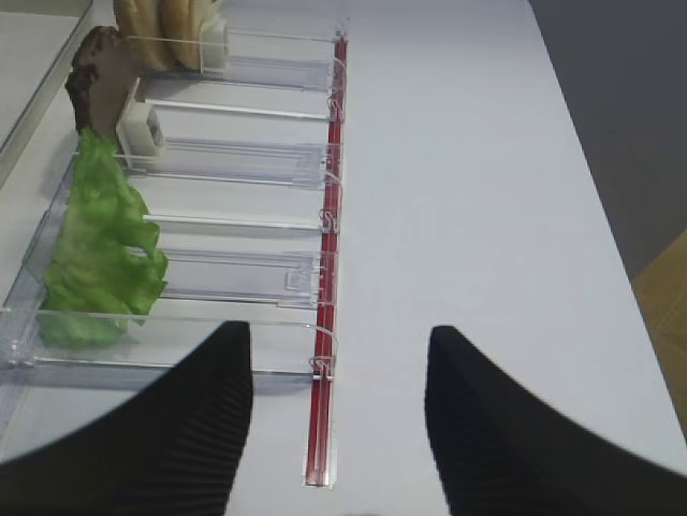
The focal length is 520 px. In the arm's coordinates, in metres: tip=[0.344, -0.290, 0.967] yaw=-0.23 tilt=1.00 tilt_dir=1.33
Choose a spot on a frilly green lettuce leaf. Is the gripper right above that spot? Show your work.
Frilly green lettuce leaf: pixel (102, 253)
Spot straight below the gripper: (338, 493)
Offset right in the picture: about -0.120 m
Offset up in the picture: about 0.099 m
Picture right, in the arm's axes = (cos(yaw), sin(yaw)) = (cos(-0.23), sin(-0.23)) = (0.974, -0.228)
Picture up, in the arm's axes = (-sin(yaw), cos(yaw)) = (0.228, 0.974)
Move = offset right * picture right + offset up * picture up = -0.120 * (0.974, -0.228) + 0.099 * (0.228, 0.974) = (-0.094, 0.124) m
New position = tip + move = (0.344, -0.290) + (-0.094, 0.124) = (0.250, -0.166) m
Length of the move = sqrt((-0.094)^2 + 0.124^2) = 0.156 m
Lined up (within 0.02 m)? 0.156 >= 0.02, so no
